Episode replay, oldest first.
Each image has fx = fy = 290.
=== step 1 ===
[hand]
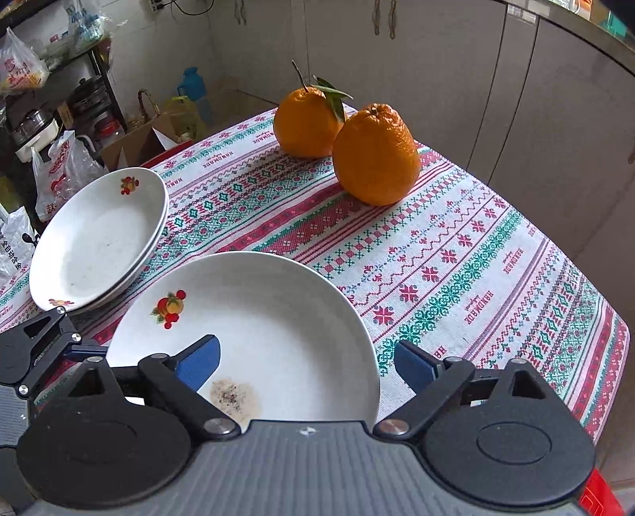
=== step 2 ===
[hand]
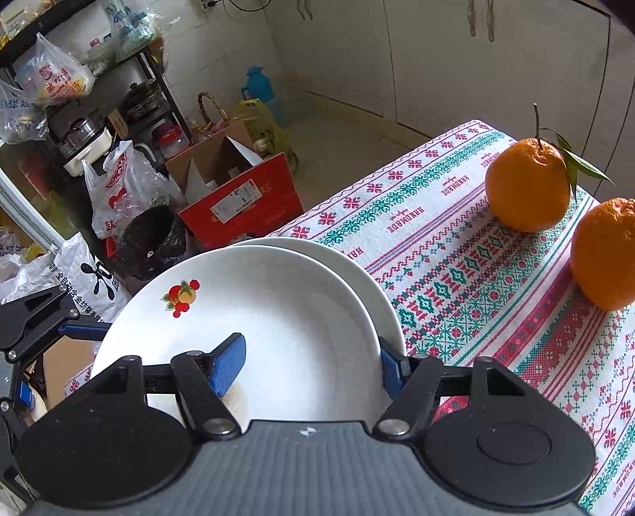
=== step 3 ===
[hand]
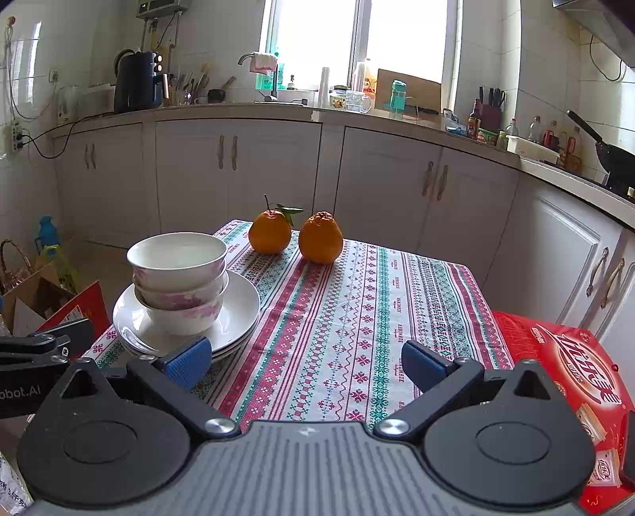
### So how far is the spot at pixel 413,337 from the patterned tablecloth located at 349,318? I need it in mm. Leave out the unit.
96

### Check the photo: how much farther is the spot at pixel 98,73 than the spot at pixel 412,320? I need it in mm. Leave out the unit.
798

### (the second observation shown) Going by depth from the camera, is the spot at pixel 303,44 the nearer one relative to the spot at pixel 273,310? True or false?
False.

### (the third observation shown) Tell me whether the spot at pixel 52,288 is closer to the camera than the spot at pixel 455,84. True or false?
True.

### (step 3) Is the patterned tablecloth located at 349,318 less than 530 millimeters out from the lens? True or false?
True.

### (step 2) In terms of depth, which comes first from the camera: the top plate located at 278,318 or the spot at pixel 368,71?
top plate located at 278,318

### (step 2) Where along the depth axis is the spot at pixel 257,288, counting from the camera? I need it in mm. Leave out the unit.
169

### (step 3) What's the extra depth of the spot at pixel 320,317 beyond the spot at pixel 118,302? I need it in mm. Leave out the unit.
102

